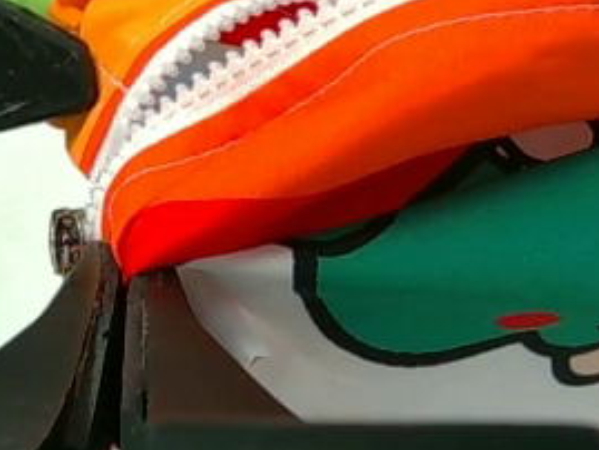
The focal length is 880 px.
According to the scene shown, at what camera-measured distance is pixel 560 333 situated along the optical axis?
15.4 cm

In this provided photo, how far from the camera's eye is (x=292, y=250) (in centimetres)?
13.3

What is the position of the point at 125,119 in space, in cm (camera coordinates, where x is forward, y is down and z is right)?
(14.5, -1.8, -2.9)

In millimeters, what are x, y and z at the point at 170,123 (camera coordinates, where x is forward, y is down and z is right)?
(134, -16, -20)

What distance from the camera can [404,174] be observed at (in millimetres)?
137

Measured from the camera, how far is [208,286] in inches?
5.17

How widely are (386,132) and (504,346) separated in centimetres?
4.6

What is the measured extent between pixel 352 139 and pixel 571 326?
0.054 meters

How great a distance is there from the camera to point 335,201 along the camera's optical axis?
0.133 meters

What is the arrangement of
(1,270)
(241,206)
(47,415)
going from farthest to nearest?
(1,270) > (241,206) > (47,415)

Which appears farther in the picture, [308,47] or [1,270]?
[1,270]

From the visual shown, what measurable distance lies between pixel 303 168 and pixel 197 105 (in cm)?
2.1

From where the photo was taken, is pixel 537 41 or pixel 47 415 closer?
pixel 47 415

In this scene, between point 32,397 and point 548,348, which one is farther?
point 548,348

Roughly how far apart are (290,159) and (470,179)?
0.033m

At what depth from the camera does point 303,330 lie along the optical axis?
5.41 inches

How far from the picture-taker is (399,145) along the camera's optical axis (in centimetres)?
13.2

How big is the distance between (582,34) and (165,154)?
0.064m

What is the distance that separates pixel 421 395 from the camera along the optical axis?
0.497 feet

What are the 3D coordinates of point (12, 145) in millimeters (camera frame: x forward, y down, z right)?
(581, -54, -198)

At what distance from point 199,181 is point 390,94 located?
0.030 m

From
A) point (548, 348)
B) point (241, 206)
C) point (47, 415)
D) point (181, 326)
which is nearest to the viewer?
point (47, 415)

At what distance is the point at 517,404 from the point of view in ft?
0.529
